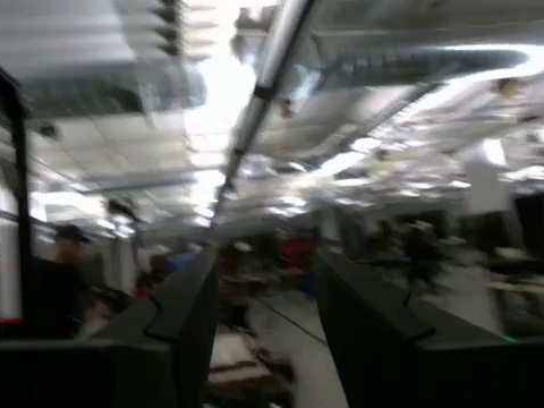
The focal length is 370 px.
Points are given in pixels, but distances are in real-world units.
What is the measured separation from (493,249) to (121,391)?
4768 mm

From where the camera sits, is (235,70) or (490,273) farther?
(490,273)

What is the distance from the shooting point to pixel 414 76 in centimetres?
297.2

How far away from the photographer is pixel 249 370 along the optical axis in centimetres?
197.1

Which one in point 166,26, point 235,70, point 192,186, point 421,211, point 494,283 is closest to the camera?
point 166,26

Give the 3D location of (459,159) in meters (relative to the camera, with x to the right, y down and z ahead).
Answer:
(2.447, -0.589, 5.078)

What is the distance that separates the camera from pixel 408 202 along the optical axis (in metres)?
5.63

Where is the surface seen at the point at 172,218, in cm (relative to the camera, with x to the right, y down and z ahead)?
(-144.4, 20.6, 523.6)

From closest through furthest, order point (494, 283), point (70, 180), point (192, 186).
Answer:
point (494, 283)
point (70, 180)
point (192, 186)

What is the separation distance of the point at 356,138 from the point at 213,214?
233.7 centimetres

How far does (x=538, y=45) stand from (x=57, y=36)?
3.40 meters

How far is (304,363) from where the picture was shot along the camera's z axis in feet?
14.31

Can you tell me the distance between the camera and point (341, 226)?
587.6 centimetres

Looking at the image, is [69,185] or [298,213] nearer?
[69,185]

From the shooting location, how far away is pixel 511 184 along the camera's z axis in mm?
4452

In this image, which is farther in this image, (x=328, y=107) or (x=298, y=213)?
(x=298, y=213)

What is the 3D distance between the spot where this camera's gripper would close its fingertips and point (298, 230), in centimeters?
576.8

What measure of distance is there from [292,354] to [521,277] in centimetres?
261.0

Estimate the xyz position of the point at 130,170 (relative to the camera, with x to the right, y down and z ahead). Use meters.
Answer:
(-1.663, -0.394, 4.189)

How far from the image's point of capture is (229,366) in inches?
80.84

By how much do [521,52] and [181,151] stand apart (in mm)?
3136

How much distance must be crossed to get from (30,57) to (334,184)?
4.47 m

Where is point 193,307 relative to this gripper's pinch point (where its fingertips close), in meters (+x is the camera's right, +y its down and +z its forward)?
(-0.014, 0.002, -0.041)

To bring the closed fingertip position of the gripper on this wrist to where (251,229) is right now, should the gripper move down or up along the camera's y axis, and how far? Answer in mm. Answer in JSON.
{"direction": "down", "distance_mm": 379}

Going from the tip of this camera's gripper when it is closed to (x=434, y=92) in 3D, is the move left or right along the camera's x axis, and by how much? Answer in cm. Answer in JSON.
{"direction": "right", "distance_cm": 154.2}

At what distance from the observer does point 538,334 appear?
3181mm

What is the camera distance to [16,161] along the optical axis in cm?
68.4
